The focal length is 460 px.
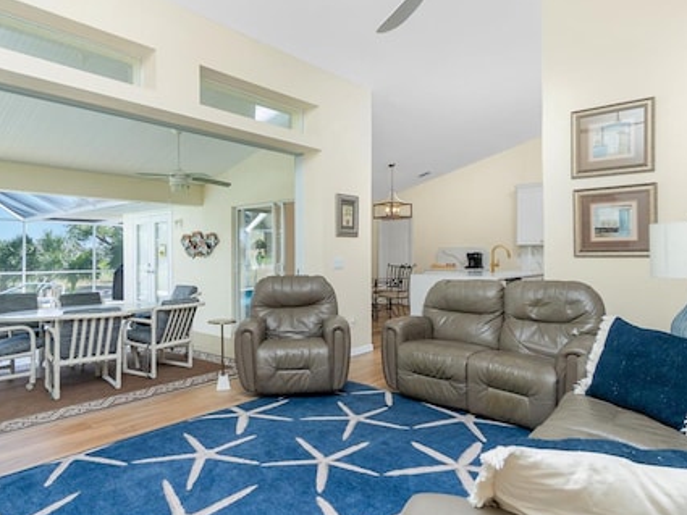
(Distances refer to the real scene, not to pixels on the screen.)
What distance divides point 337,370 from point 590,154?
2.66 m

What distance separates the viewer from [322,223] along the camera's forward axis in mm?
5056

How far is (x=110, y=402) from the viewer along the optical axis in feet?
11.8

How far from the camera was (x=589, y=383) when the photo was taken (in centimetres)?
251

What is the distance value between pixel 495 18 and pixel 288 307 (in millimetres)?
3265

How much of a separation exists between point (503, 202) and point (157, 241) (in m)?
6.61

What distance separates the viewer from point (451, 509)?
3.45 feet

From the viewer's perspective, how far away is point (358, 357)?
5.23m

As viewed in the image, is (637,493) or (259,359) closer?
(637,493)

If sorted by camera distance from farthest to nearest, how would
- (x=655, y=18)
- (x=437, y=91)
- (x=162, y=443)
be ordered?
(x=437, y=91) → (x=655, y=18) → (x=162, y=443)

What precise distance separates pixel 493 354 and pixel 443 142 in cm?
518

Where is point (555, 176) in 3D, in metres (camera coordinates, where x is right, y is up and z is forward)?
(1.75, 0.67, 4.02)

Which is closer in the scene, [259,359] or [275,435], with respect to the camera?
[275,435]

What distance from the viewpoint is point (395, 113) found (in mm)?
6459

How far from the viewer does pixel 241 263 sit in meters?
7.26

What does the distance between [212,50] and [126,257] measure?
6.41 meters

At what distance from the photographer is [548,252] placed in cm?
409

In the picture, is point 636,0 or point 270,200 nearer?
point 636,0

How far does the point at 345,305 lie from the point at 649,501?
4.44 metres

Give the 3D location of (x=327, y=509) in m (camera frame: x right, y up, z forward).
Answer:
(-0.08, -1.15, 2.11)

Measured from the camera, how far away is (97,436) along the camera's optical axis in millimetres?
2896

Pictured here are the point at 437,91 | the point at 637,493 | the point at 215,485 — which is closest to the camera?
the point at 637,493

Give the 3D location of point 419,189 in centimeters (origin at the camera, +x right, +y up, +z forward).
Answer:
(160, 146, 1016)
